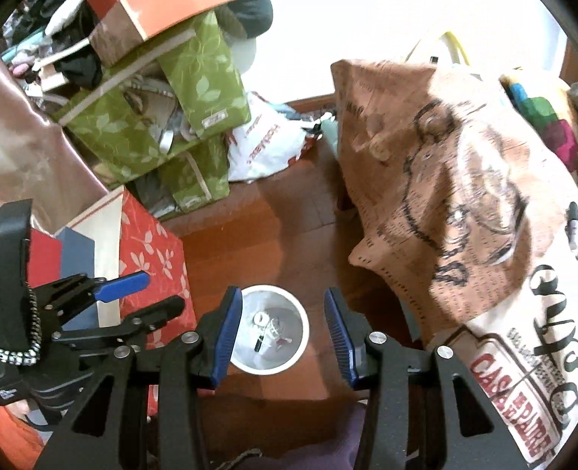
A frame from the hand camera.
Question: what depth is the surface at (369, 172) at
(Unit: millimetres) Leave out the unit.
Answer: 363

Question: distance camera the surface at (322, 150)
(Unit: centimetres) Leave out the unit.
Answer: 87.6

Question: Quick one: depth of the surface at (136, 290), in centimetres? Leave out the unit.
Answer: 17.6

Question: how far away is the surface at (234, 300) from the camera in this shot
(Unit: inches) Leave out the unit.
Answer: 4.1

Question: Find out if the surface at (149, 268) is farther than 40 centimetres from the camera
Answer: Yes

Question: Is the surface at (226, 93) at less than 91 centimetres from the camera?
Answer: Yes

